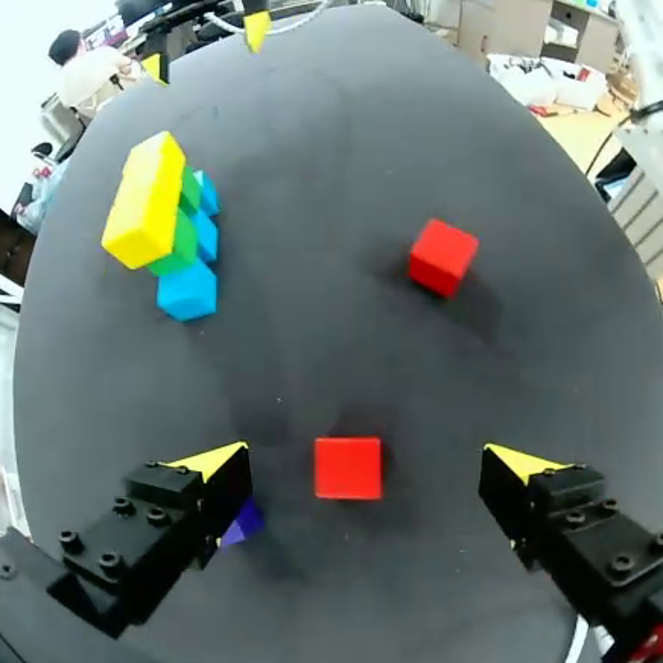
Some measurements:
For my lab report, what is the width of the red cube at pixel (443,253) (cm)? about 3.2 cm
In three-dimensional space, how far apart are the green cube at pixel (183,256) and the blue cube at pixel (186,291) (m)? about 0.023 m
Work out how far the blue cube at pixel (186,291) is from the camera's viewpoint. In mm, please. about 180 mm
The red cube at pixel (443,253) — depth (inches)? about 6.8 in
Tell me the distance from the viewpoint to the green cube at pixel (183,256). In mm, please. about 170 mm
